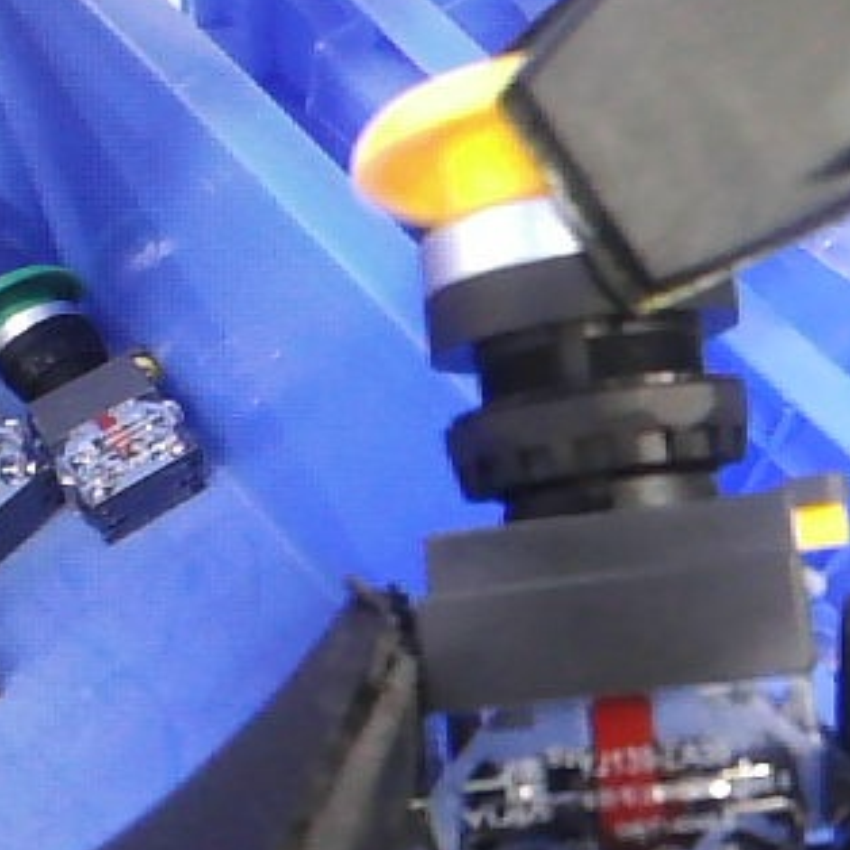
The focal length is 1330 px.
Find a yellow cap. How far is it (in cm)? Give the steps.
Pixel: (439, 158)
Endpoints: (427, 81), (469, 216)
Apparent span = sqrt((469 - 427)^2 + (216 - 81)^2) = 141 px
Actual span: about 1.3 cm
Depth = focal length * actual span / apparent span = 1330 * 1.3 / 141 = 12.3 cm
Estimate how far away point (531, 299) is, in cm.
11.4
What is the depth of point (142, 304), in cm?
37.5
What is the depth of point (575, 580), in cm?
10.9
